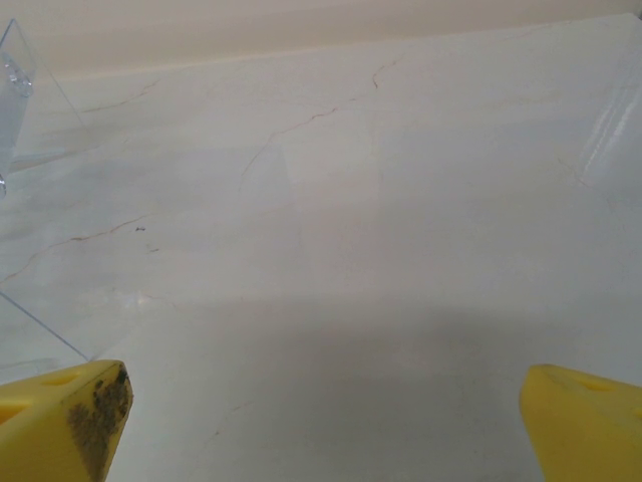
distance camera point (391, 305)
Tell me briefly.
From the viewpoint of this photo, point (391, 305) is 19.2 cm away.
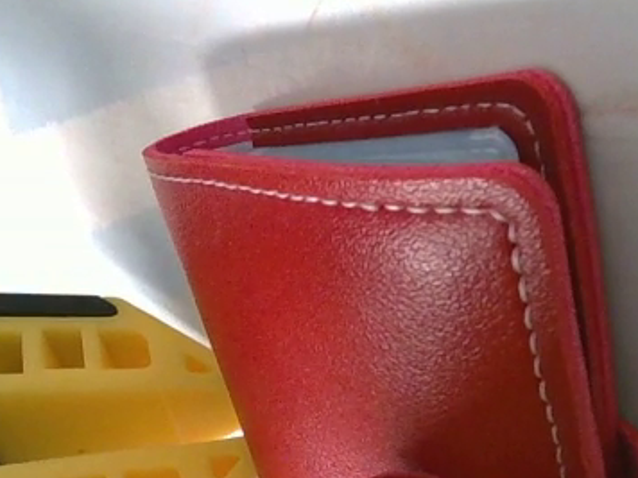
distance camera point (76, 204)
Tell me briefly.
From the viewpoint of this photo, point (76, 204) is 21.9 cm away.
